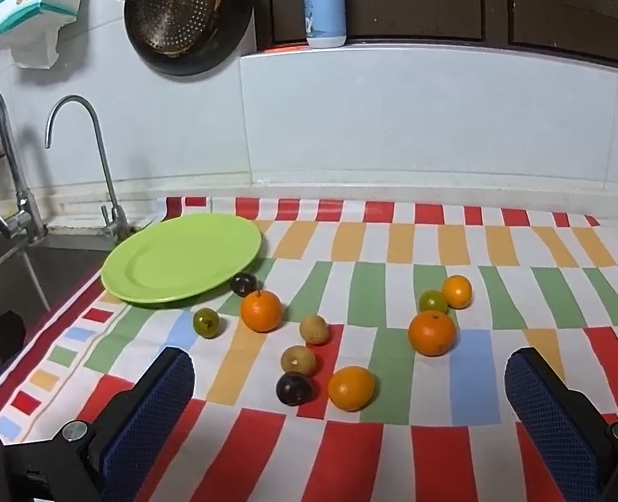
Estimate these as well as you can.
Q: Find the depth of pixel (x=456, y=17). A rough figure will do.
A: 0.47 meters
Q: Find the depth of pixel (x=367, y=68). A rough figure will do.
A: 0.48 meters
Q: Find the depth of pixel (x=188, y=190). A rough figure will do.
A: 0.62 meters
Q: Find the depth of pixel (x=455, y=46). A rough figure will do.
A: 0.46 meters
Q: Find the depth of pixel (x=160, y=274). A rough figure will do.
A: 0.46 meters
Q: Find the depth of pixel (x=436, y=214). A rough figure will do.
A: 0.53 meters
